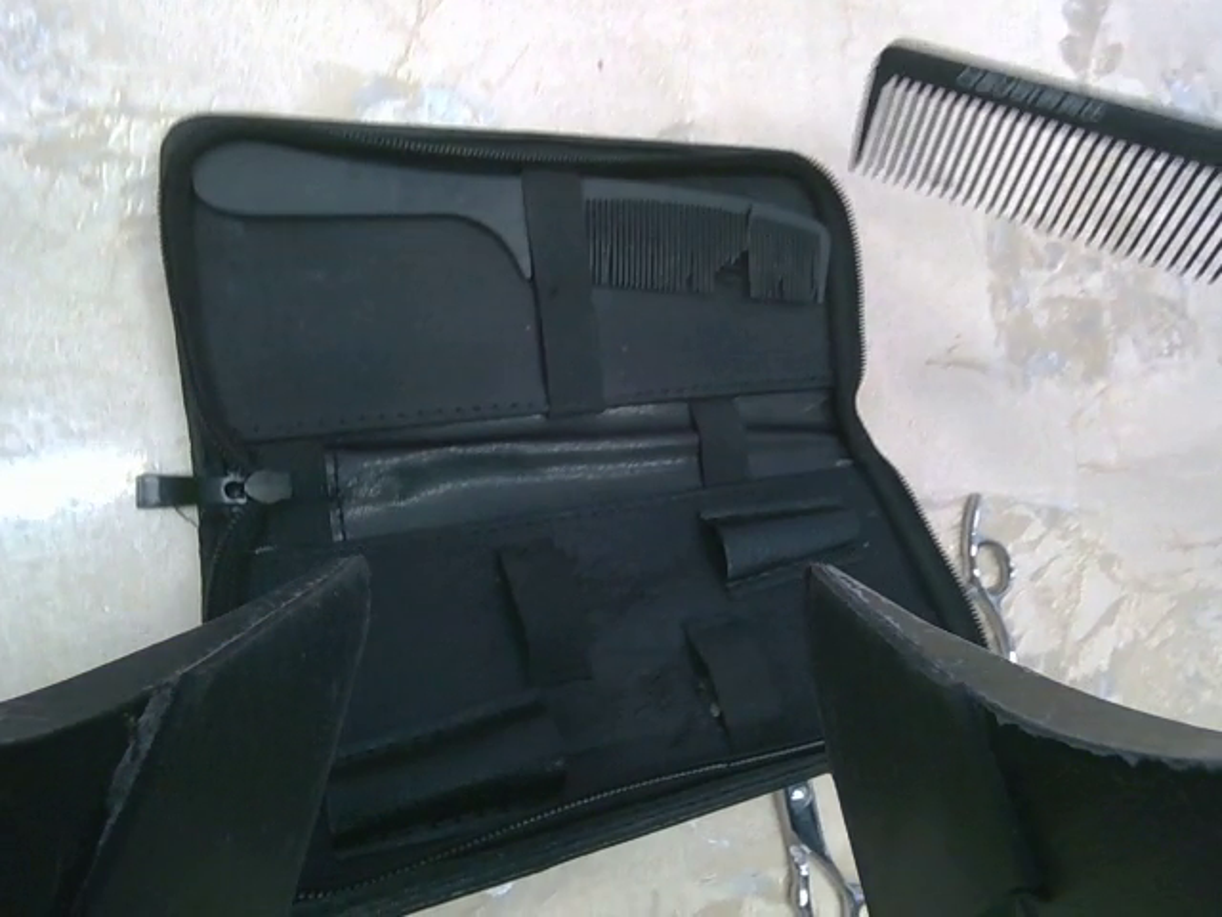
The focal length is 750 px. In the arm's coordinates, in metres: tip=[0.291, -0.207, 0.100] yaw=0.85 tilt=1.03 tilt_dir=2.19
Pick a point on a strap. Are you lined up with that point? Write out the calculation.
Strap: pixel (554, 191)
Spot straight below the gripper: (510, 584)
Error right in the image ≈ 0.013 m
Error up in the image ≈ 0.121 m
Image right, in the arm's axes = (cos(yaw), sin(yaw)) = (cos(0.85), sin(0.85)) = (0.660, 0.751)
Image up, in the arm's axes = (-sin(yaw), cos(yaw)) = (-0.751, 0.660)
Move = error right × image right + error up × image up = 0.013 × (0.660, 0.751) + 0.121 × (-0.751, 0.660) = (-0.082, 0.090) m
New position = tip + move = (0.291, -0.207) + (-0.082, 0.090) = (0.209, -0.117) m
Distance to move = √((-0.082)² + 0.090²) = 0.122 m
Lined up (within 0.02 m)? 0.122 ≥ 0.02, so no
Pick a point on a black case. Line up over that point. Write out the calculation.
Black case: pixel (541, 373)
Spot straight below the gripper: (510, 584)
Error right in the image ≈ 0.013 m
Error up in the image ≈ 0.064 m
Image right, in the arm's axes = (cos(yaw), sin(yaw)) = (cos(0.85), sin(0.85)) = (0.660, 0.751)
Image up, in the arm's axes = (-sin(yaw), cos(yaw)) = (-0.751, 0.660)
Move = error right × image right + error up × image up = 0.013 × (0.660, 0.751) + 0.064 × (-0.751, 0.660) = (-0.039, 0.052) m
New position = tip + move = (0.291, -0.207) + (-0.039, 0.052) = (0.252, -0.155) m
Distance to move = √((-0.039)² + 0.052²) = 0.065 m
Lined up to begin with (within 0.02 m)? 0.065 ≥ 0.02, so no
